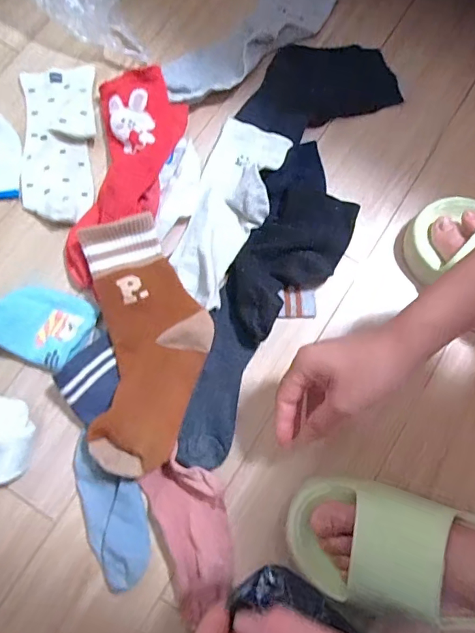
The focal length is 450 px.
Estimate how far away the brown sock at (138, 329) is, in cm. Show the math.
Endpoints: (142, 213), (152, 471)
Physical size ≈ 26.2 cm
Size in the image = √((152 − 142)² + (471 − 213)²) = 258 px
Distance = focal length × physical size / size in the image = 450 × 26.2 / 258 = 45.7 cm
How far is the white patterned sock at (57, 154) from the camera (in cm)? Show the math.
Endpoints: (57, 69), (58, 224)
Physical size ≈ 17.8 cm
Size in the image = √((58 − 57)² + (224 − 69)²) = 155 px
Distance = focal length × physical size / size in the image = 450 × 17.8 / 155 = 51.7 cm
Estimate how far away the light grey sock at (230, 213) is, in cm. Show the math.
Endpoints: (260, 128), (195, 300)
Physical size ≈ 20.0 cm
Size in the image = √((260 − 195)² + (300 − 128)²) = 184 px
Distance = focal length × physical size / size in the image = 450 × 20.0 / 184 = 48.9 cm
